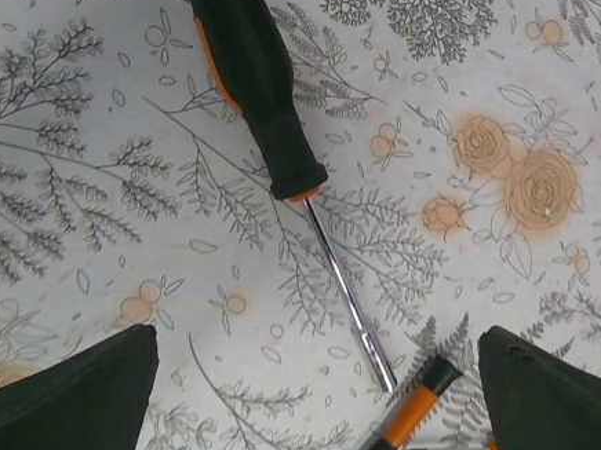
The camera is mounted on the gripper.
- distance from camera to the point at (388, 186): 25 cm.
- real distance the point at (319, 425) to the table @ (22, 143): 18 cm.
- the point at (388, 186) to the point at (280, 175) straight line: 6 cm.
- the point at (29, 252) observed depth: 22 cm.
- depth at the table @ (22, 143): 22 cm.
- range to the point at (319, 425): 25 cm.
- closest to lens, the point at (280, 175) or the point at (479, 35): The point at (280, 175).
